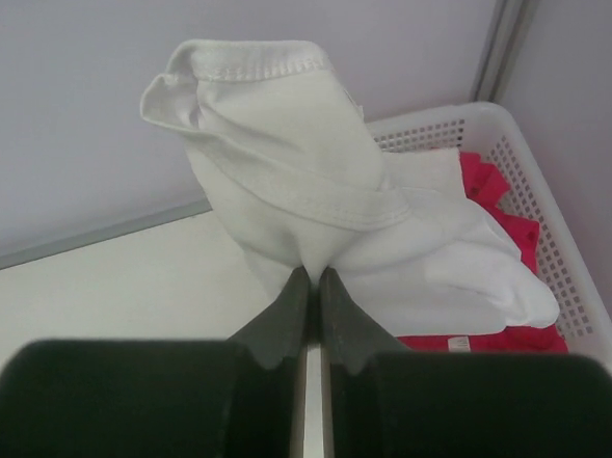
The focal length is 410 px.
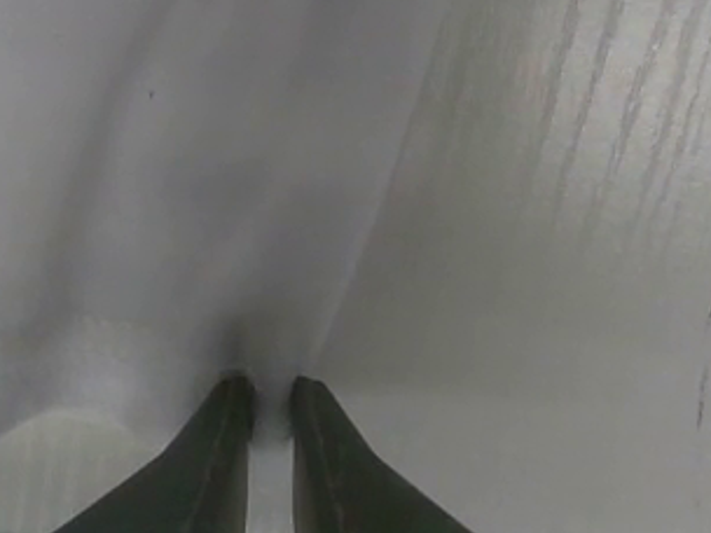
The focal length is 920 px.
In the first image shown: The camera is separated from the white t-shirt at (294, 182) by 5.6 inches.
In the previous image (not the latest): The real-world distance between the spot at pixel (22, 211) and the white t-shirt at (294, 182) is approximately 23.5 inches.
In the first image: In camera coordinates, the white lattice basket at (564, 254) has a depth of 17.1 inches.
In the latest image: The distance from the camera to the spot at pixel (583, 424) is 6.1 inches.
